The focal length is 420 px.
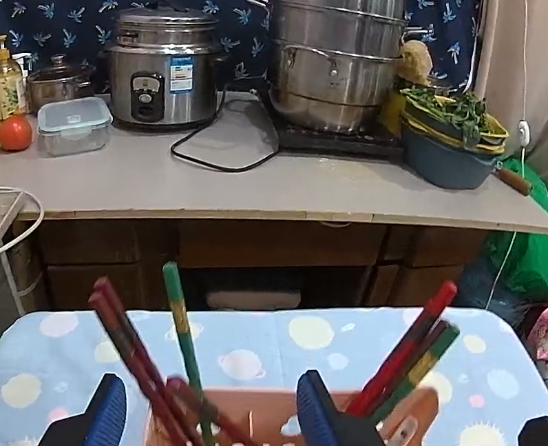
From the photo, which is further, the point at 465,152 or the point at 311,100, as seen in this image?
the point at 311,100

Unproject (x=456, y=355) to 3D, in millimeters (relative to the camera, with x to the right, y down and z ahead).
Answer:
(236, 158, 481)

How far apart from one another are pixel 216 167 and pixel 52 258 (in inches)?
14.97

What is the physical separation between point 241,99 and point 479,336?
34.41 inches

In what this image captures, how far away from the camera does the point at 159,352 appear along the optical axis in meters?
0.44

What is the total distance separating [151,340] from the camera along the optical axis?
17.83 inches

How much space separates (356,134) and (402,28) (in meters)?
0.25

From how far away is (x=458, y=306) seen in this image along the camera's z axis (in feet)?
3.70

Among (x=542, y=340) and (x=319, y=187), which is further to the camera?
(x=542, y=340)

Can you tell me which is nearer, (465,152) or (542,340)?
(465,152)

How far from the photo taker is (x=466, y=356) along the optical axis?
0.48 meters

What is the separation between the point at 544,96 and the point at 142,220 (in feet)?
3.96

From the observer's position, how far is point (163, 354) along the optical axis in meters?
0.44

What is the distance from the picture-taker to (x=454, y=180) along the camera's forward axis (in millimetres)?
821

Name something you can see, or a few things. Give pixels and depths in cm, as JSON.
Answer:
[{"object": "rice cooker", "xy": [163, 71], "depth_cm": 80.0}, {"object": "steel steamer pot", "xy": [336, 50], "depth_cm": 75.8}]

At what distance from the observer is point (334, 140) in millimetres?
853

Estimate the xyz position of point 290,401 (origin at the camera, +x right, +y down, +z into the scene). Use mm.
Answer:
(13, 113, 255)

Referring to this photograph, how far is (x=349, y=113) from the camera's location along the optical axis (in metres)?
0.84
